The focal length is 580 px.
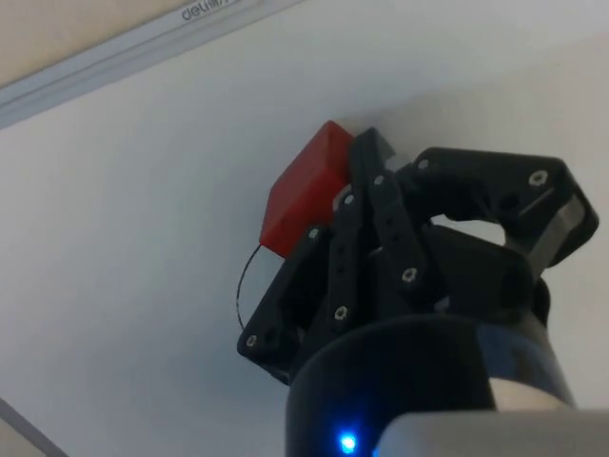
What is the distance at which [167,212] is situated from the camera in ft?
1.03

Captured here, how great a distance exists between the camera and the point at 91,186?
307mm

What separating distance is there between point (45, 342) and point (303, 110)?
0.802 ft

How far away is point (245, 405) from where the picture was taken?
417mm

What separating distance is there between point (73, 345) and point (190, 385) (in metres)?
0.08

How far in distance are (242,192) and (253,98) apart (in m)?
0.05

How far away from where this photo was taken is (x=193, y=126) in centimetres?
28.1

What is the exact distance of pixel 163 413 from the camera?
43.0 cm

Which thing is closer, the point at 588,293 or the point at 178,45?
the point at 178,45

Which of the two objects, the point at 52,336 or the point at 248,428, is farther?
the point at 248,428

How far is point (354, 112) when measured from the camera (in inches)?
10.67

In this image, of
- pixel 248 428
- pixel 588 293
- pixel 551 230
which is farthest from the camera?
pixel 248 428

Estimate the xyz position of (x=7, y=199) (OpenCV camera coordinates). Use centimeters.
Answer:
(-16.2, -2.1, 31.7)

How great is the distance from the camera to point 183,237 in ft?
1.06

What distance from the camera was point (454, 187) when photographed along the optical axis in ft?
0.59

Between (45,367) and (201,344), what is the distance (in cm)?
11.8

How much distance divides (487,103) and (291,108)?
3.52 inches

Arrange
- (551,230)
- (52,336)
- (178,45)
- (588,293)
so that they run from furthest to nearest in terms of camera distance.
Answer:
1. (52,336)
2. (588,293)
3. (178,45)
4. (551,230)

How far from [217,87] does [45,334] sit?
219 mm

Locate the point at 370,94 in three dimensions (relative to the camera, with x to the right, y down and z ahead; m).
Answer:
(0.029, -0.066, 0.265)

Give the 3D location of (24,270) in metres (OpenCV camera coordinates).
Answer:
(-0.168, 0.019, 0.349)

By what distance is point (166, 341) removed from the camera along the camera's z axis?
14.91 inches
